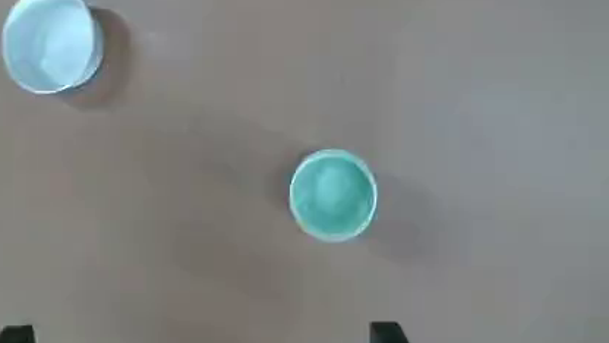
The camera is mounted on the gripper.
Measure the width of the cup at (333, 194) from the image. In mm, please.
A gripper closing on the cup at (333, 194) needs an opening of about 81mm.
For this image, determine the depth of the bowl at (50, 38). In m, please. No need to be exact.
The bowl at (50, 38) has a depth from the camera of 0.67m.
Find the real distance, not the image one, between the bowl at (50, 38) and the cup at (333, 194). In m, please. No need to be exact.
Going straight from the bowl at (50, 38) to the cup at (333, 194) covers 0.38m.
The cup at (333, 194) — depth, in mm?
The depth of the cup at (333, 194) is 558mm.
